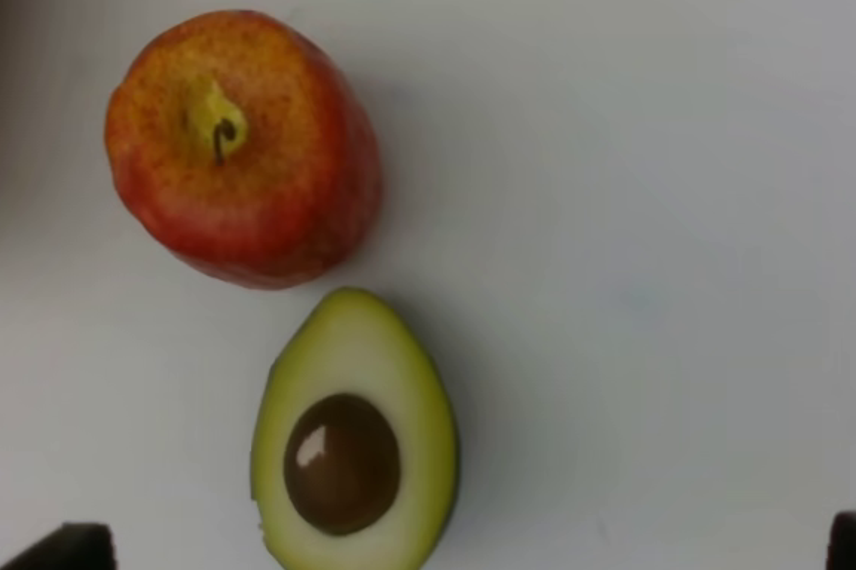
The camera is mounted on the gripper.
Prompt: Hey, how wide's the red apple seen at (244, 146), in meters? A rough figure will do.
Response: 0.08 m

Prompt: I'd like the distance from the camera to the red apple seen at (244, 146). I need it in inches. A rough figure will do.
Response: 10 in

